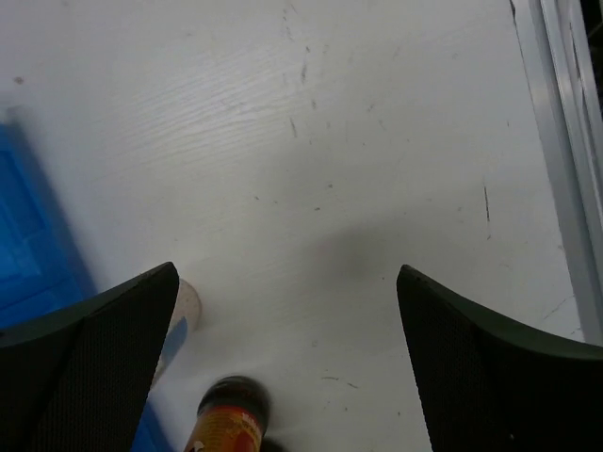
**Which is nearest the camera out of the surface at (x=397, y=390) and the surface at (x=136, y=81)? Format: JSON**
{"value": "surface at (x=136, y=81)"}

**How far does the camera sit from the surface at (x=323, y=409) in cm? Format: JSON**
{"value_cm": 35.3}

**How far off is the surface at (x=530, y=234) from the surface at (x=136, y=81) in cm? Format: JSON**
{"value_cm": 35.2}

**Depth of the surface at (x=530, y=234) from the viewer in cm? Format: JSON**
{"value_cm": 31.1}

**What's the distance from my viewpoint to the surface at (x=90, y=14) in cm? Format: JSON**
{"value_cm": 28.6}

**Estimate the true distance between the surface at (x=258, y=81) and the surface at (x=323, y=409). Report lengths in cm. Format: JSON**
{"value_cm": 30.2}

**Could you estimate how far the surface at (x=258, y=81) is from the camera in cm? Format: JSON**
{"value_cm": 29.3}

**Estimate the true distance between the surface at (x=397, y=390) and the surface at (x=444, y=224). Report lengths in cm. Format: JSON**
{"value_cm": 16.3}

